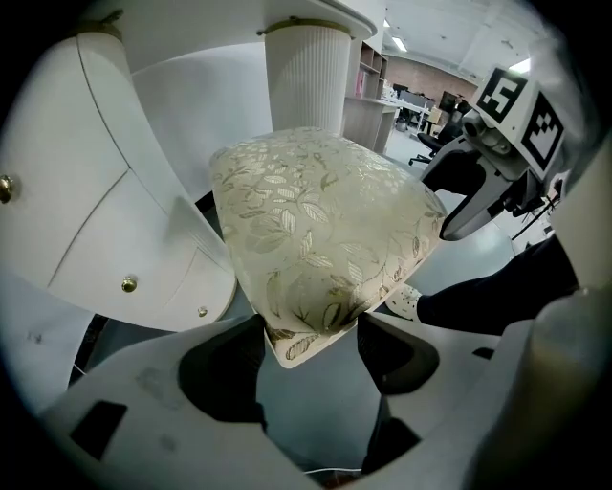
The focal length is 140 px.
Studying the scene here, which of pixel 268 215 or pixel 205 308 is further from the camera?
pixel 205 308

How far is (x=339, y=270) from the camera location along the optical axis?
83 millimetres

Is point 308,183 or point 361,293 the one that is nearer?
point 361,293

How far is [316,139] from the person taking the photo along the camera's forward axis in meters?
0.162

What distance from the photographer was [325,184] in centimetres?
11.9

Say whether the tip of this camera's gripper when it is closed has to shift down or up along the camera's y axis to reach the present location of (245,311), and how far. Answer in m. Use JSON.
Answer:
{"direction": "down", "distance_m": 0.174}

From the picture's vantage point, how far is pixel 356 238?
0.095 m

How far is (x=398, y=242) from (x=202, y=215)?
0.412m

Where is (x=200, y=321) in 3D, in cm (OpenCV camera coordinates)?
(-31.1, 22.2, 32.7)

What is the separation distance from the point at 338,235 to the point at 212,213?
2.669 ft

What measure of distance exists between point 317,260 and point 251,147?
0.534ft

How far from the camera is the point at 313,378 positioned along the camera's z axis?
12.63 inches

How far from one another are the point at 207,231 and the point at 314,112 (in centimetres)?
56.3

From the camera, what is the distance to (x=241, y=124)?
0.593m

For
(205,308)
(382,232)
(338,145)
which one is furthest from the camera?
(205,308)

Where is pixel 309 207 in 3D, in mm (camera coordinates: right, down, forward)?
(0, -27, 106)

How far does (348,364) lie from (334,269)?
1.427ft

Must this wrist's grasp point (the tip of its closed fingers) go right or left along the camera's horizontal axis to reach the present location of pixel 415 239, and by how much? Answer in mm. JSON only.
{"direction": "right", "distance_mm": 75}

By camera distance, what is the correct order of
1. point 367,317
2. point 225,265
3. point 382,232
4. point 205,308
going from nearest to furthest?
1. point 367,317
2. point 382,232
3. point 205,308
4. point 225,265

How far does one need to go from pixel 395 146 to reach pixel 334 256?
2941 mm

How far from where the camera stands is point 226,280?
42.0 centimetres

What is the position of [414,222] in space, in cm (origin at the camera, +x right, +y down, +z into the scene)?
(8.7, -1.8, 10.4)

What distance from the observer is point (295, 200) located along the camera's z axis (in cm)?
10.9

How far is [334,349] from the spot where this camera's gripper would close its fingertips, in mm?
363

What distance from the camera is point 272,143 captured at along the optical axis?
0.157 meters

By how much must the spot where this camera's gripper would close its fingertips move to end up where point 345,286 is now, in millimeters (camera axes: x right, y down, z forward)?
(12, -29, -32)

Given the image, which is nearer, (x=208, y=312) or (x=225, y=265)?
(x=208, y=312)
